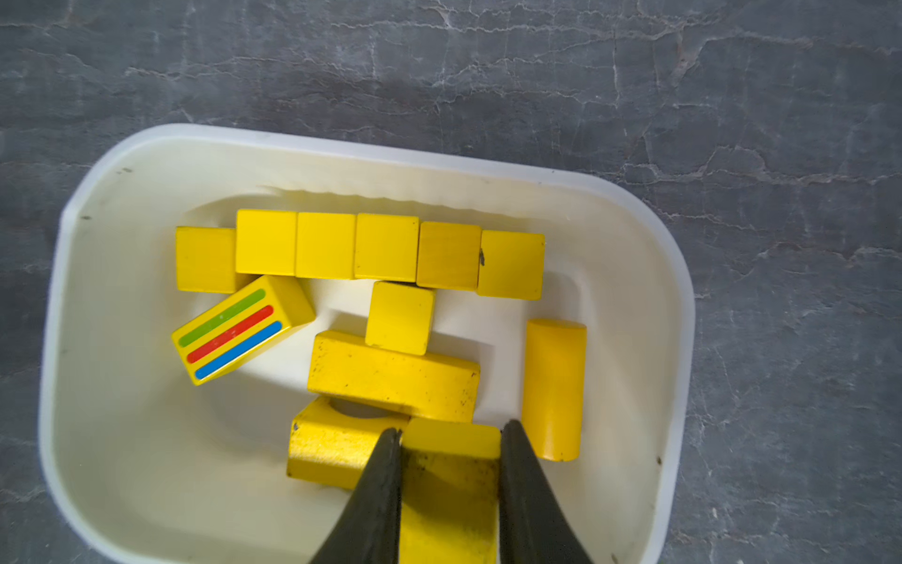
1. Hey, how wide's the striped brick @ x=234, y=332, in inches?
about 1.2 in
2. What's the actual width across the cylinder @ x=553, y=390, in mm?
about 29 mm
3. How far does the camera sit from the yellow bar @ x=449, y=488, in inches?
about 3.1 in
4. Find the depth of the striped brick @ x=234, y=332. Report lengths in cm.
about 15.7 cm
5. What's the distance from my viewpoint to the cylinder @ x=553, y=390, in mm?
about 156 mm
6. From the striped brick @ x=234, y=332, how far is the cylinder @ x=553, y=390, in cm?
about 16.1 cm
